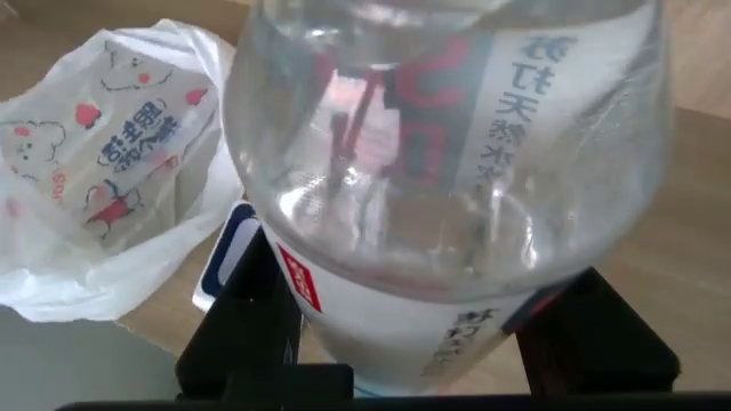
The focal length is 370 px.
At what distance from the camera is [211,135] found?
46.6 centimetres

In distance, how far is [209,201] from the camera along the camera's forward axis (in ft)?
1.377

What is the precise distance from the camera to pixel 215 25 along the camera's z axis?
526 millimetres

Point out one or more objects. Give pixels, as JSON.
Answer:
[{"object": "water bottle", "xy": [458, 182]}, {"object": "shopping bag", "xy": [103, 171]}, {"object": "scanner", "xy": [234, 247]}]

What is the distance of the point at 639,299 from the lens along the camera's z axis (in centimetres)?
34.3

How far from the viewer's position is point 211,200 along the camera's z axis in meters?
0.419

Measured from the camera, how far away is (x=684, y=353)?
323mm

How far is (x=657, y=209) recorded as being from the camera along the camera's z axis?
38.1cm

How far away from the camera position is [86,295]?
14.33 inches
